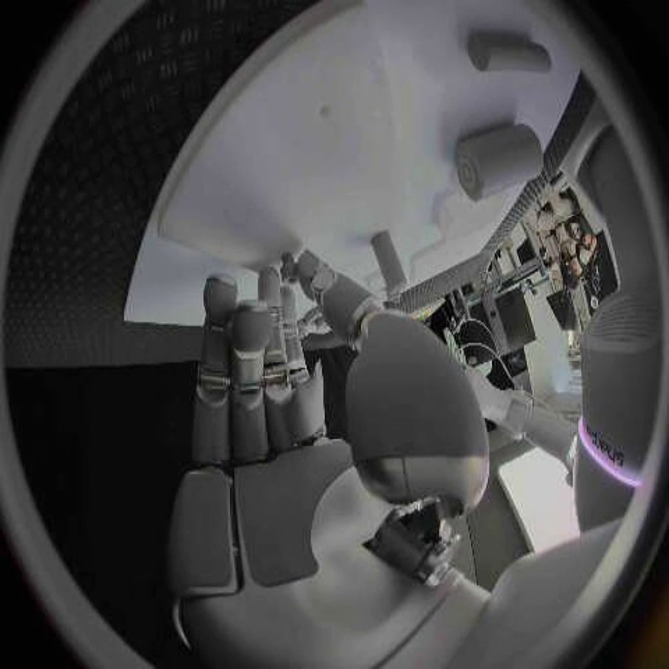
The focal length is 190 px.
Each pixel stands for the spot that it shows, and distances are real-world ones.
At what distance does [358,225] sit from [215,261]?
0.10 m

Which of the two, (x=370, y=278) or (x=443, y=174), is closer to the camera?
(x=443, y=174)

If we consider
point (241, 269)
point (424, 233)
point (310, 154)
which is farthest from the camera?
point (424, 233)

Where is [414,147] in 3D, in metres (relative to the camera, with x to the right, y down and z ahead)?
(0.048, -0.085, 0.079)

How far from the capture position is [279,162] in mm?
63

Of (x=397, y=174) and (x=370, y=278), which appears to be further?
(x=370, y=278)

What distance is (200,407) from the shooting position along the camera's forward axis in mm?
73

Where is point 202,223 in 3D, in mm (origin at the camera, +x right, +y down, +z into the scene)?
(-61, -42, 72)

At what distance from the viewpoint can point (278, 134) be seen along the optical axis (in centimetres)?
5.2

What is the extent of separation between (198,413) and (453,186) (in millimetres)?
210

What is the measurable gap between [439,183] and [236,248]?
5.82 inches

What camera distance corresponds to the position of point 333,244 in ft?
0.42

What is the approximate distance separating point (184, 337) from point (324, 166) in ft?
0.76

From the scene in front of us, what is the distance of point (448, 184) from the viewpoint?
0.11m

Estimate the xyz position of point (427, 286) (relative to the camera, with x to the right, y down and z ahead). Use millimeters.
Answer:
(231, -89, 403)

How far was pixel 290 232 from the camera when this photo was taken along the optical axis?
4.03 inches

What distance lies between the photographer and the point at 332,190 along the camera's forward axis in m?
0.09

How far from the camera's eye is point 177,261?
0.302 feet

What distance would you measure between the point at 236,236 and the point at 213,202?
2.3 cm

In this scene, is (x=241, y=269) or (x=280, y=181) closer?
(x=280, y=181)

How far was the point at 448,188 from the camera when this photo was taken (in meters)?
0.12

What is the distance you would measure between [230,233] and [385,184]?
9.0 centimetres

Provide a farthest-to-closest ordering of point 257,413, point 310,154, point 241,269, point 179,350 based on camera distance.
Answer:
point 179,350
point 241,269
point 257,413
point 310,154
